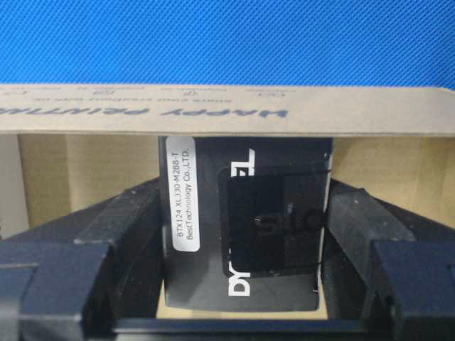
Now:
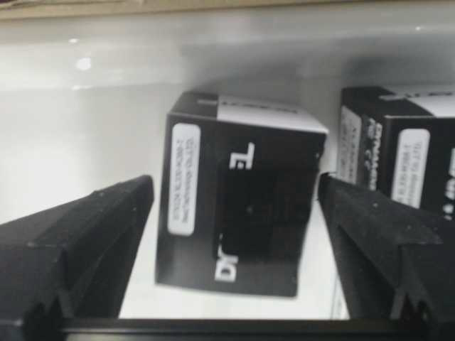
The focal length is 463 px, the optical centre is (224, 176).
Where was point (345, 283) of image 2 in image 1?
moved
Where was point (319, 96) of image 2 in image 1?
out of view
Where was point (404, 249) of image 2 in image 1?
on the gripper
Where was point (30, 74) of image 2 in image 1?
out of view
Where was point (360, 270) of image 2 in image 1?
on the gripper
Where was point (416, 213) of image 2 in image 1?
on the gripper
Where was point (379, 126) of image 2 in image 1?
out of view
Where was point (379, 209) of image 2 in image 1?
on the gripper
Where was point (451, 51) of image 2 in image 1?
out of view
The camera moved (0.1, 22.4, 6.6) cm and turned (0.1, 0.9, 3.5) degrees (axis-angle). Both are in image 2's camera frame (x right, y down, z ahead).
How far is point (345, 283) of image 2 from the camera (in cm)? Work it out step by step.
In image 1: it moved, so can't triangulate
Depth by eye ≈ 13.3 cm
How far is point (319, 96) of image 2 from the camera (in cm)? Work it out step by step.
In image 1: out of view, so can't triangulate
Depth by eye ≈ 18.2 cm
